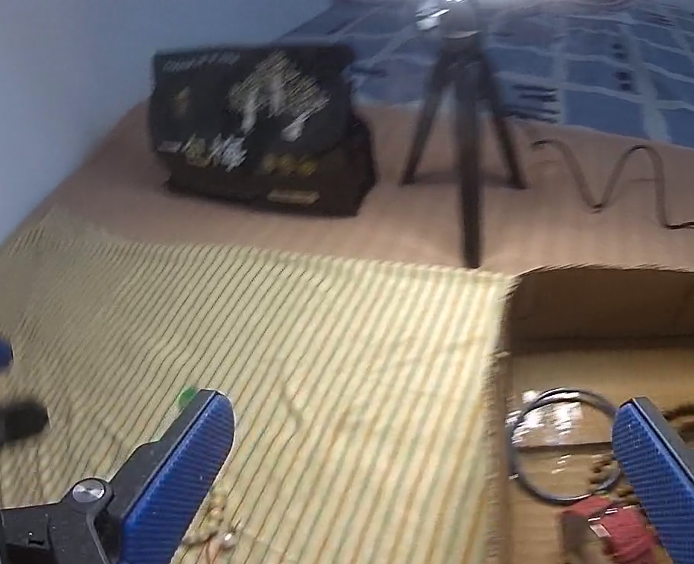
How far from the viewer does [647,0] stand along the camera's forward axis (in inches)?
39.78

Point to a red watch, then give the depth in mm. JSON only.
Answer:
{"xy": [613, 549], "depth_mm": 148}

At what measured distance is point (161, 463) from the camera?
84mm

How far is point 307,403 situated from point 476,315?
0.131 m

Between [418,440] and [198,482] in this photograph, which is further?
[418,440]

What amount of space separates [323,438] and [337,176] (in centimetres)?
21.9

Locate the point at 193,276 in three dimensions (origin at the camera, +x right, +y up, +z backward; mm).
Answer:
(-134, 4, -393)

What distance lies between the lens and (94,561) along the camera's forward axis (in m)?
0.054

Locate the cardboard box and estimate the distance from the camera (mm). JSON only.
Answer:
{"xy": [495, 462], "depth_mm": 191}

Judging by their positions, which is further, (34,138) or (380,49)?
(380,49)

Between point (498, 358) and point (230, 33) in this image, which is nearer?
point (498, 358)

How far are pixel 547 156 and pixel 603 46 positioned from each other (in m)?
0.496

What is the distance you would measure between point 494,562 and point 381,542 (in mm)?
85

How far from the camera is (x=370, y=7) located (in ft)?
3.285

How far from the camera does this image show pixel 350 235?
408 mm

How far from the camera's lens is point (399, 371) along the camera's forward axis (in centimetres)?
30.0

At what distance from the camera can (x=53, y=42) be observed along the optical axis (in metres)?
0.493

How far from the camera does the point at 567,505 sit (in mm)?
214

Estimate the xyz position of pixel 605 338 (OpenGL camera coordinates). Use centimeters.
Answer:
(17.0, -4.0, -27.7)

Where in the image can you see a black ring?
(556, 443)
